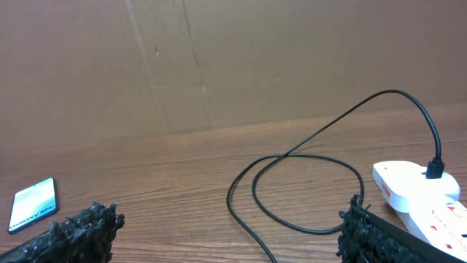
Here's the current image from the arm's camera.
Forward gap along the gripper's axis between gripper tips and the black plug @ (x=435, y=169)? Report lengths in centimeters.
The black plug @ (x=435, y=169): 15.1 centimeters.
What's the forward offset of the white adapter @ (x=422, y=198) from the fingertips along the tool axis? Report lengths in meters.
0.135 meters or so.
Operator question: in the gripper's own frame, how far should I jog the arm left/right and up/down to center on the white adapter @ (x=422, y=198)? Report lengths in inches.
Go 8.3 inches to the right and 4.1 inches down.
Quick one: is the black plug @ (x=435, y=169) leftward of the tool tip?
no
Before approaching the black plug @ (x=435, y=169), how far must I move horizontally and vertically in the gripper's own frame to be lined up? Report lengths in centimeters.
In gripper coordinates, pointing the fingers straight at the black plug @ (x=435, y=169) calls for a shift of 22.7 centimeters to the right and 7.7 centimeters down.
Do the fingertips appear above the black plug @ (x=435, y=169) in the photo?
No.
